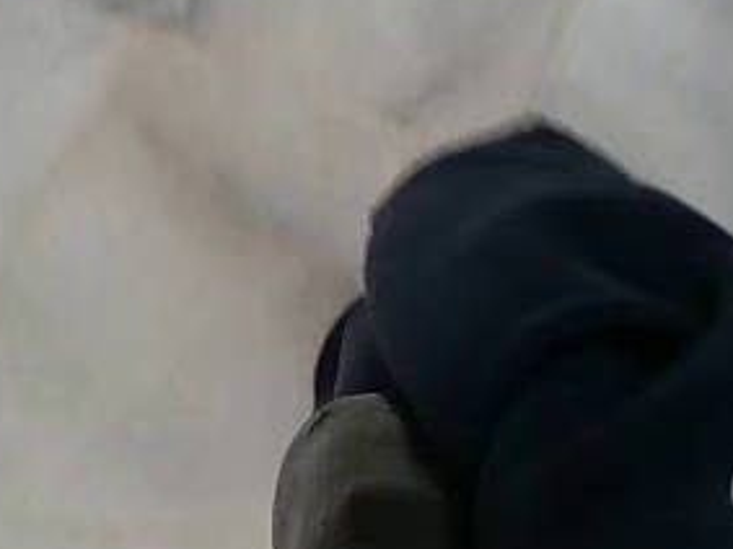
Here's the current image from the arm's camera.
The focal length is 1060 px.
(1) Report the depth value at the surface at <524, 340>. Use a full sentence.
Solution: The distance from the camera to the surface at <524, 340> is 8.5 centimeters.
(2) Let me check the distance from the surface at <449, 374> to the dark navy garment at <597, 433>. Use a full sentence.
Solution: Going straight from the surface at <449, 374> to the dark navy garment at <597, 433> covers 1.7 centimeters.
(3) What's the range from the camera to the dark navy garment at <597, 433>? Use a full sentence.
Solution: The camera sees the dark navy garment at <597, 433> at a depth of 7.5 centimeters.
(4) Range to the surface at <151, 309>? Use a full sentence.
Solution: The surface at <151, 309> lies at roughly 67.6 centimeters from the camera.
(5) I'd like the distance from the camera to the surface at <449, 374>. Use a full sentence.
Solution: The image puts the surface at <449, 374> at a depth of 8.9 centimeters.
(6) Which object lies further away from the lens, the surface at <203, 384> or the surface at <552, 332>? Use a full sentence.
Solution: Of the surface at <203, 384> and the surface at <552, 332>, the more remote from the camera is the surface at <203, 384>.
